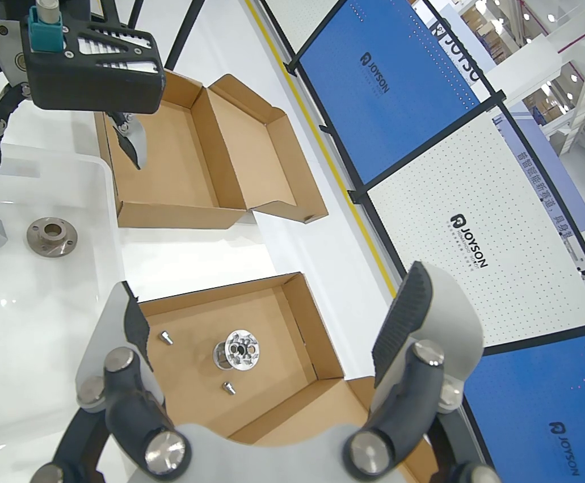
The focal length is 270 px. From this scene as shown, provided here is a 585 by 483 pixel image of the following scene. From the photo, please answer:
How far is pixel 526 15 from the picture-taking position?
2657mm

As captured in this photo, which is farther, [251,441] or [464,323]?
[251,441]

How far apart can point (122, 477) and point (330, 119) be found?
97.47 inches

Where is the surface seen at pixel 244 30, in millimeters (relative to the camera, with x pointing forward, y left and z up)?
(2241, 408, 1750)

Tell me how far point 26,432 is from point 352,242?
193.3 cm

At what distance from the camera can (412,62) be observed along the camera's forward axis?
1967 mm

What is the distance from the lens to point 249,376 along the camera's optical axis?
1.387ft

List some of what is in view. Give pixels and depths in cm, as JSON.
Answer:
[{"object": "flange", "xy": [52, 234], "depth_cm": 33.1}, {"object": "ribbed metal cylinder", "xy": [235, 351], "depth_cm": 37.3}, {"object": "tray", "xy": [10, 324], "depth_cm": 26.6}]

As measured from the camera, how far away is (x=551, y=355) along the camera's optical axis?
156.1 cm

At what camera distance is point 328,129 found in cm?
235.9

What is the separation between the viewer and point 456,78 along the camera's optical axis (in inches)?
72.17

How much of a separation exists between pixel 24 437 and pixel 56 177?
293mm

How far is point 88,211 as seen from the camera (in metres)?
0.370

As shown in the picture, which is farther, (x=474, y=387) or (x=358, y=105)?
(x=358, y=105)

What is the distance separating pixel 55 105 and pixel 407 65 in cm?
240.5

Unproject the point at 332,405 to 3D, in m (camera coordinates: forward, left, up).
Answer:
(0.415, -0.062, -0.260)

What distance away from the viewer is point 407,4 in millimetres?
1984

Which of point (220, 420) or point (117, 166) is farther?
point (117, 166)
